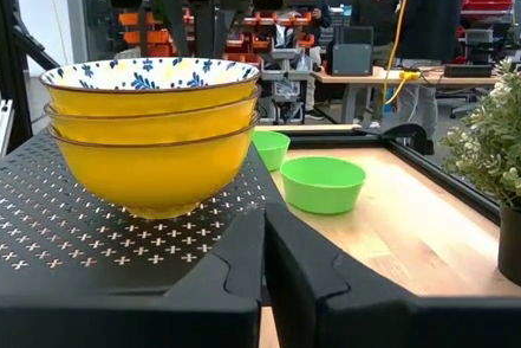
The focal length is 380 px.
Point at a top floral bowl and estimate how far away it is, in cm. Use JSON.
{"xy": [142, 96], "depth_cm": 16.8}
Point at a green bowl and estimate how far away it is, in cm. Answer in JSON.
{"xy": [318, 174], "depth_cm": 60.9}
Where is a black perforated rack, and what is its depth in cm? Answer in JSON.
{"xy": [24, 237], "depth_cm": 21.1}
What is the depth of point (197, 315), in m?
0.034
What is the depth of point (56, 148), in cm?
35.5
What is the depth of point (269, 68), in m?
3.158
